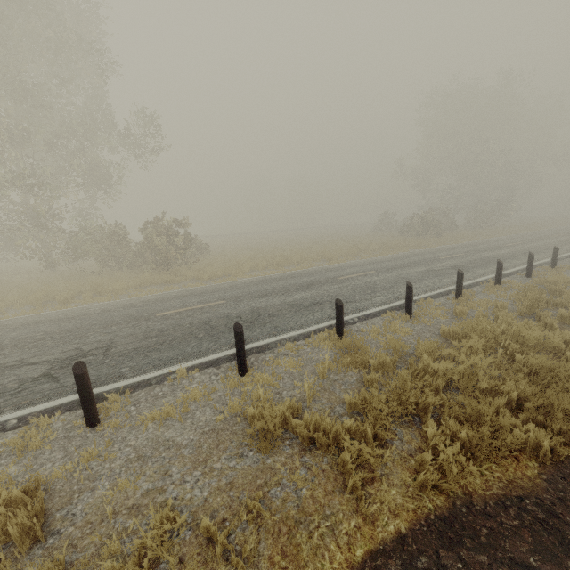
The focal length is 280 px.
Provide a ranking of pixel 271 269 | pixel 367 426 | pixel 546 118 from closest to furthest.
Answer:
pixel 367 426 < pixel 271 269 < pixel 546 118

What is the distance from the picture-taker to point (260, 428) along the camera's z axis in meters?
3.73

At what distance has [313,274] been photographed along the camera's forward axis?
1377 centimetres

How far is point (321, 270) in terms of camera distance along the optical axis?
14.9m

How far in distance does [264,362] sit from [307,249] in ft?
58.6

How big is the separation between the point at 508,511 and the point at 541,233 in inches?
1232

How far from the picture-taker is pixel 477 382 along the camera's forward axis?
478cm

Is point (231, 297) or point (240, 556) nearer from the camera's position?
point (240, 556)

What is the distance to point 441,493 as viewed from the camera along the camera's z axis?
3.33 metres

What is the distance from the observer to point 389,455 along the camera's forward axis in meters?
3.76

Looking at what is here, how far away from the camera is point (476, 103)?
109 ft

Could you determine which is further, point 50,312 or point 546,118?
point 546,118

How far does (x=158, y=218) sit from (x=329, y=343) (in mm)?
14033

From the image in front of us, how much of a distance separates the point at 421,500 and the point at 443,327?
4.53 metres

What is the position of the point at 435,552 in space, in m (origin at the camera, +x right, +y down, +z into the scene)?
(1.48, 2.62, 2.79)

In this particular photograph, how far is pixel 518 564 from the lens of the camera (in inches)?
105

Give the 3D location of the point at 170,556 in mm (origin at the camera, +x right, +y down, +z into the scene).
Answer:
(-1011, 2396, 2518)

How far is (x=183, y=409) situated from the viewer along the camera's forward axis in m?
4.77

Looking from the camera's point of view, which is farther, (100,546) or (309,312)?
(309,312)

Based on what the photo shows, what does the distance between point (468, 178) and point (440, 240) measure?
38.7ft

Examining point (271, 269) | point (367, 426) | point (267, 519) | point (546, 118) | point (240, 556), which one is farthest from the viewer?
point (546, 118)

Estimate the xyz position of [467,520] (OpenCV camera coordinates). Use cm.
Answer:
(195, 252, 304)
